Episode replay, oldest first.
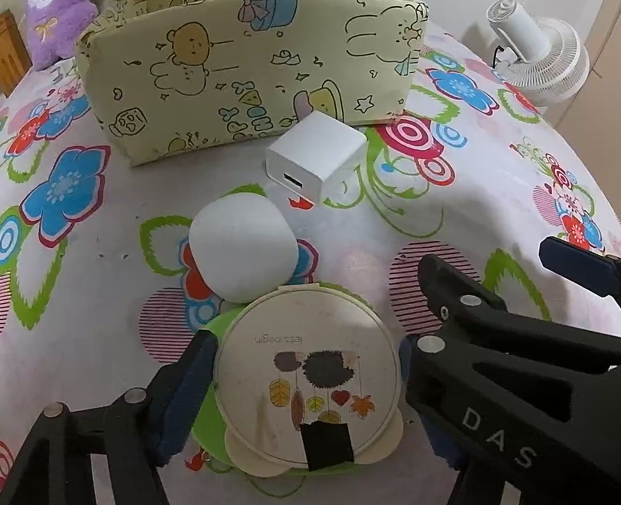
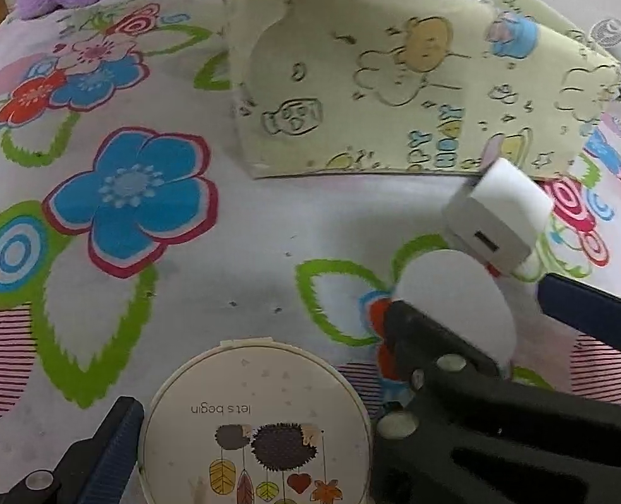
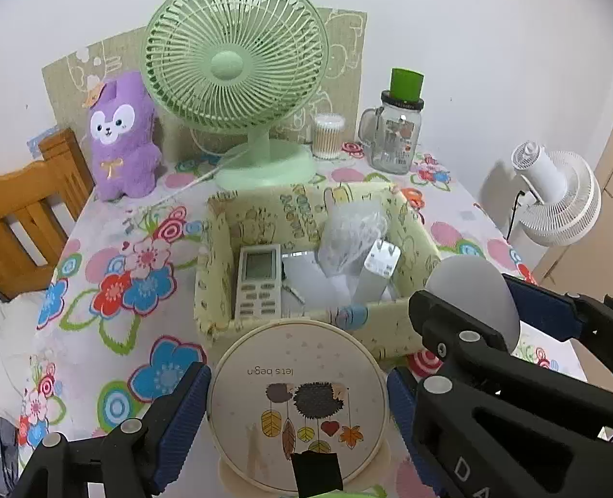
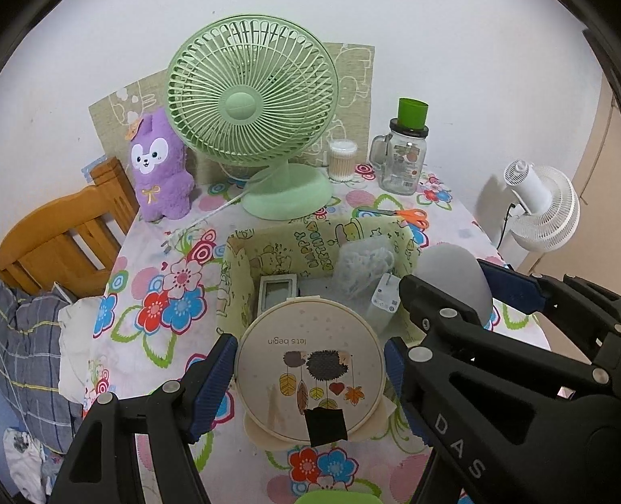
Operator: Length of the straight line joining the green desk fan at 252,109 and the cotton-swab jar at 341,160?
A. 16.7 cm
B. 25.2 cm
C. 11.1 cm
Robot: B.
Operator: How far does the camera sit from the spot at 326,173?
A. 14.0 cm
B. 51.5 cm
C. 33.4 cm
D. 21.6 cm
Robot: B.
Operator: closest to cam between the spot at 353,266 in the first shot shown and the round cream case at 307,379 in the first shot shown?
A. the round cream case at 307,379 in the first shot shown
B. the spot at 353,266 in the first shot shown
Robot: A.
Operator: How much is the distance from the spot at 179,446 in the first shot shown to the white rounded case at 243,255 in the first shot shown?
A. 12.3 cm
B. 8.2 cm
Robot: B.
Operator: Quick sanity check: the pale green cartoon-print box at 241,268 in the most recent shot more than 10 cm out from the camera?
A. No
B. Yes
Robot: B.
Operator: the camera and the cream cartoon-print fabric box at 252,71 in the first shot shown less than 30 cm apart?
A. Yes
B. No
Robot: A.
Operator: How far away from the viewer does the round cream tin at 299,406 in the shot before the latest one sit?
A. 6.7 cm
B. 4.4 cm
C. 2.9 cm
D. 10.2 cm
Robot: D.
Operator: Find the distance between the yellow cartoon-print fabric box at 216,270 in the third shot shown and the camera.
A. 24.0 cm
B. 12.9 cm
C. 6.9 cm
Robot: A.
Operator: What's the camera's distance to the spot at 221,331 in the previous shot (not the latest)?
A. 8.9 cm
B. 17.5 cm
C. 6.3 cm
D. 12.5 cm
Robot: B.
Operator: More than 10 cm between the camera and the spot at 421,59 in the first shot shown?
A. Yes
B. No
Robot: A.
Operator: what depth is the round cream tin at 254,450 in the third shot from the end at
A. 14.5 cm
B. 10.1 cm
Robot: B.
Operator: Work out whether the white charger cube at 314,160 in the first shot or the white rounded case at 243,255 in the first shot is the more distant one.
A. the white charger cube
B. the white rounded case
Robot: A.
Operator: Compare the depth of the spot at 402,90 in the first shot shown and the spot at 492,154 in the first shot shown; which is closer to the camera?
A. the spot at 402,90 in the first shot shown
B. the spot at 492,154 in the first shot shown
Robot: A.
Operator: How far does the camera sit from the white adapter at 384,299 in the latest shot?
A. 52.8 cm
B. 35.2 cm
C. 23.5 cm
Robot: C.
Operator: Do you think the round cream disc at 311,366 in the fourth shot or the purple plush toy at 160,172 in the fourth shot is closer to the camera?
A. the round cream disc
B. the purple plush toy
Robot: A.
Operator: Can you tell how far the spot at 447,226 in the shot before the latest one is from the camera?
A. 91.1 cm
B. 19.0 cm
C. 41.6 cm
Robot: C.
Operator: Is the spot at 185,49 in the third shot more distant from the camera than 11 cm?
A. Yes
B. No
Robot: A.
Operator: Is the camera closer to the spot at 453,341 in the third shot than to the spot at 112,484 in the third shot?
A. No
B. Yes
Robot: A.
